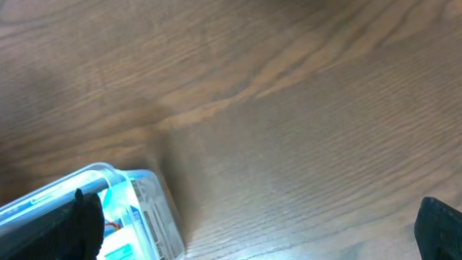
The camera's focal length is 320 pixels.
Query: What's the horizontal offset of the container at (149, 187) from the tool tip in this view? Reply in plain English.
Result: 12.0 cm left, approximately.
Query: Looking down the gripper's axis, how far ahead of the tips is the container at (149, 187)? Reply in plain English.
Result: It's 20.4 cm.
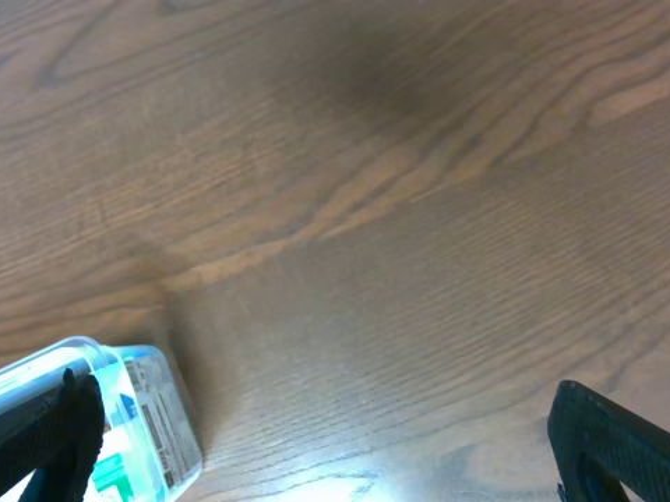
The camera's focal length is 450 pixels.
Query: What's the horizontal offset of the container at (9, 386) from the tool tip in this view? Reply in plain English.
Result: 19.5 cm left, approximately.
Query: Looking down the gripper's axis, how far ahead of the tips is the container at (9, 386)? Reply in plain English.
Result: It's 14.2 cm.
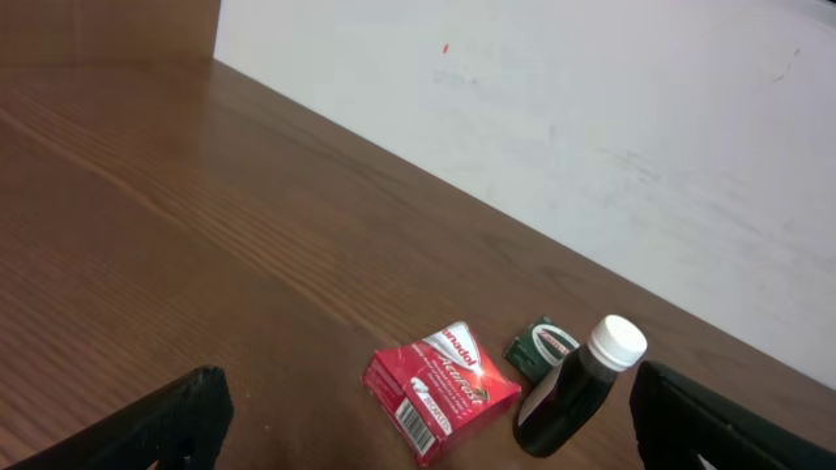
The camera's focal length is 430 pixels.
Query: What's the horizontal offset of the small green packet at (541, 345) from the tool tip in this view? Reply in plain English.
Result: 10.3 cm right, approximately.
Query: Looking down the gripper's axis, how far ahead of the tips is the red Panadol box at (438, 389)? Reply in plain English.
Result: It's 12.7 cm.
